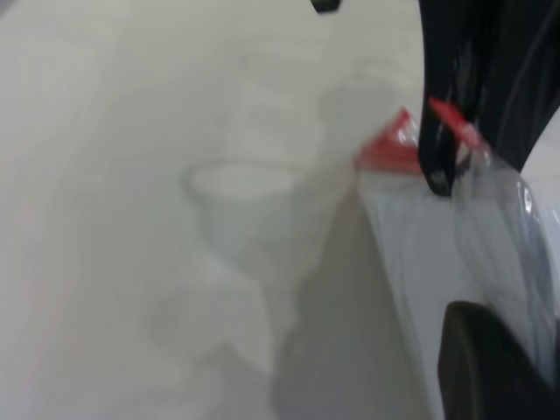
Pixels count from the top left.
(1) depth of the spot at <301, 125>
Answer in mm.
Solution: Around 343 mm.
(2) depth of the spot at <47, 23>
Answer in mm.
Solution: Around 383 mm.
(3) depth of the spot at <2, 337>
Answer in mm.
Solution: Around 231 mm.
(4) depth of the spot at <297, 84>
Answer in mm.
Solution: Around 370 mm.
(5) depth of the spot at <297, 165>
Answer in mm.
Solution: Around 318 mm.
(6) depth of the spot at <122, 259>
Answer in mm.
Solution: Around 264 mm.
